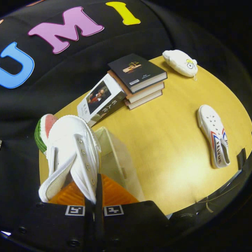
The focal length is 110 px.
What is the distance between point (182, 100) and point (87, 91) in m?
0.61

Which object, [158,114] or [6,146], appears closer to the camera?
[158,114]

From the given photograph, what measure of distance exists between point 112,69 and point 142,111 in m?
0.27

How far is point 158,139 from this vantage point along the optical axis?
0.40m

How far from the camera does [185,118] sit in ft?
1.30

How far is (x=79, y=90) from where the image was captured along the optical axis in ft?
2.31

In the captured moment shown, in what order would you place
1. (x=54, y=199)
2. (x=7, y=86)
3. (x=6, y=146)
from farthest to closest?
(x=6, y=146) > (x=7, y=86) > (x=54, y=199)

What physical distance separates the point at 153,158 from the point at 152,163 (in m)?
0.02

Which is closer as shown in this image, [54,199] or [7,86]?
[54,199]

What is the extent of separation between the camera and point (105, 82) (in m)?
0.47

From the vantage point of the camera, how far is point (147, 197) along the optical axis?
0.30m

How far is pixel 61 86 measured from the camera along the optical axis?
0.61 m

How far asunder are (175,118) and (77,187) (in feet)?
1.35

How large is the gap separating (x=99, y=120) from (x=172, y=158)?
364 millimetres

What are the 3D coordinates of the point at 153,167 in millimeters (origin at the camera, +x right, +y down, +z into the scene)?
(99, 154, 353)

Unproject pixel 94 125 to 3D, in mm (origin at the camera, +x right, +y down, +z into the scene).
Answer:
(-147, -5, 523)

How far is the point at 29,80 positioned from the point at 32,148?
639mm

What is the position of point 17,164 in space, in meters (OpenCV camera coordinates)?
(-0.853, 0.373, 0.566)

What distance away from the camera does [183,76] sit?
48.8 cm

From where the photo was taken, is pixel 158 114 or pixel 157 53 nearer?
pixel 158 114

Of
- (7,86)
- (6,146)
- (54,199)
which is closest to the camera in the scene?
(54,199)

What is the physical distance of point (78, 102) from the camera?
2.096ft

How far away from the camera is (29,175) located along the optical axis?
0.61 metres
